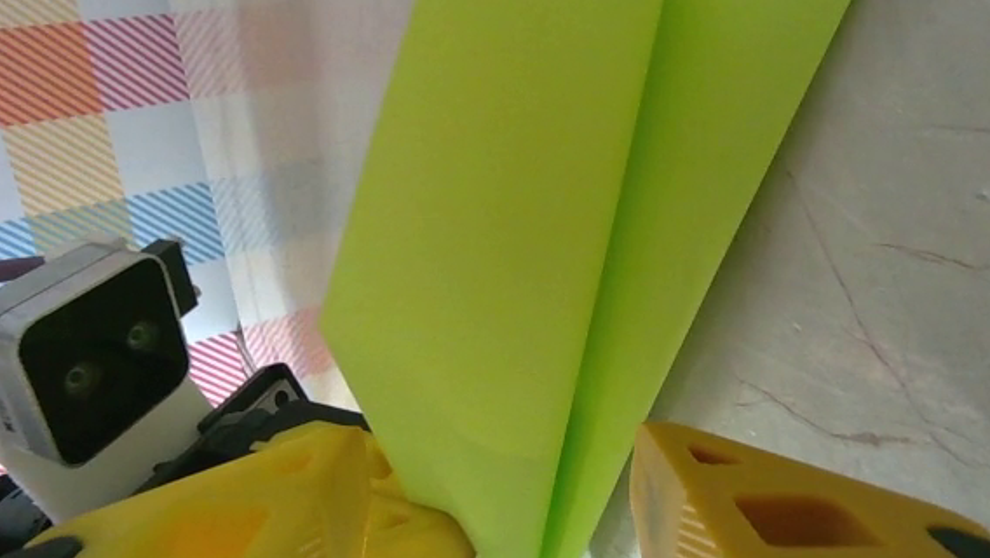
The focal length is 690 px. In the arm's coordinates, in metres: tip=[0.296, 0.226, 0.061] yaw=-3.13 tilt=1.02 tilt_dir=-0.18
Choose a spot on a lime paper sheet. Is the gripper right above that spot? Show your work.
Lime paper sheet: at (589, 105)
Spot straight below the gripper: (747, 358)
Gap right in the picture ≈ -0.015 m
Gap up in the picture ≈ 0.044 m
Picture right, in the arm's axes = (cos(yaw), sin(yaw)) = (cos(-3.13), sin(-3.13)) = (-1.000, -0.012)
Picture up, in the arm's axes = (-sin(yaw), cos(yaw)) = (0.012, -1.000)
Move = gap right * picture right + gap up * picture up = -0.015 * (-1.000, -0.012) + 0.044 * (0.012, -1.000) = (0.016, -0.044) m
Target = tip + move = (0.296, 0.226) + (0.016, -0.044) = (0.312, 0.182) m
Distance to move = sqrt(0.016^2 + (-0.044)^2) = 0.047 m
Lined up (within 0.02 m)? 0.047 >= 0.02, so no
